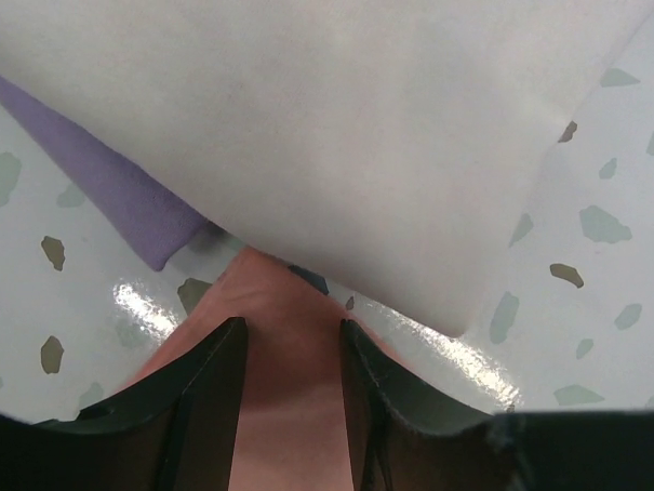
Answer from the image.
<question>The gripper tips — how far from the pink cloth near <292, 469>?
[A] 6 cm
[B] 9 cm</question>
<answer>A</answer>
